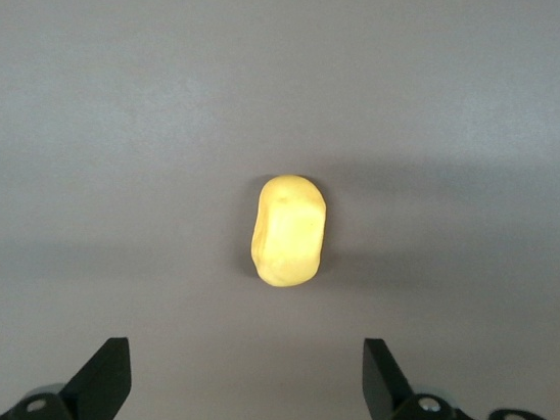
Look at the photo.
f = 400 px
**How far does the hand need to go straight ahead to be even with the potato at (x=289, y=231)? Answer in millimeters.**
approximately 142mm

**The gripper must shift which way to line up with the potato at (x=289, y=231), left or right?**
right

